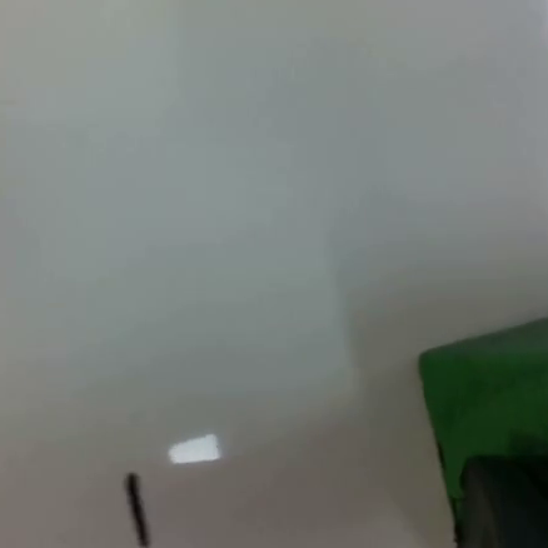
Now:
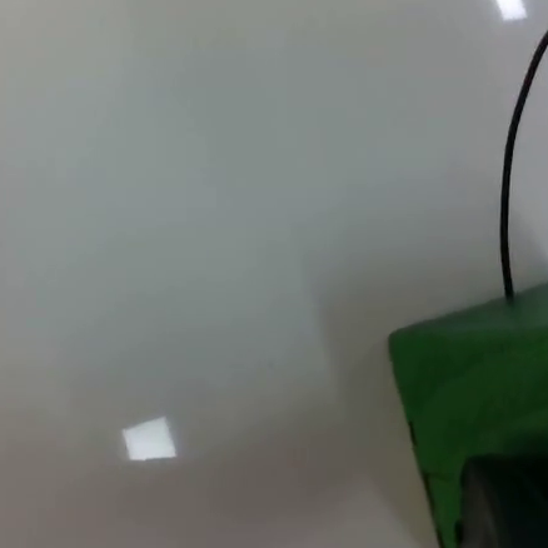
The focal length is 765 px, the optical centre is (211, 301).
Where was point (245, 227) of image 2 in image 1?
[444, 264]
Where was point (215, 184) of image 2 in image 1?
[419, 223]
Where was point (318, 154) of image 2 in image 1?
[511, 200]
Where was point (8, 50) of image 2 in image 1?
[249, 93]
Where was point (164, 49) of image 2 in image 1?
[380, 96]
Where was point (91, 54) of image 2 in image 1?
[319, 99]
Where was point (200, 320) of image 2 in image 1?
[401, 349]
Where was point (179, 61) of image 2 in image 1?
[393, 108]
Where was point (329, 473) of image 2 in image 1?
hidden
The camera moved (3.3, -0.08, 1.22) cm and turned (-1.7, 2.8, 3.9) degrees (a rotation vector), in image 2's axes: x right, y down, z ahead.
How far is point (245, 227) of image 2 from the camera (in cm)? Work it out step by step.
Match in image 1: (444, 264)
Lens distortion: small
With the camera's turn undone = (444, 264) rotated by (1.7, -2.8, -3.9) degrees = (400, 228)
Shift in x = 400 - 245 = 155 px
Pixels from centre = 400 - 211 = 189 px
Depth = (focal length * move right - pixels from centre * move ahead) / shift = (765 * 3.3 - 189 * 1.22) / 155 = (2524.5 - 230.58) / 155 = 2293.92 / 155 = 14.8 cm
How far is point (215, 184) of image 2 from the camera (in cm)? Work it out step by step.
Match in image 1: (419, 223)
Lens distortion: small
With the camera's turn undone = (419, 223) rotated by (1.7, -2.8, -3.9) degrees = (374, 188)
Shift in x = 374 - 215 = 159 px
Pixels from centre = 374 - 211 = 163 px
Depth = (focal length * move right - pixels from centre * move ahead) / shift = (765 * 3.3 - 163 * 1.22) / 159 = (2524.5 - 198.86) / 159 = 2325.64 / 159 = 14.6 cm
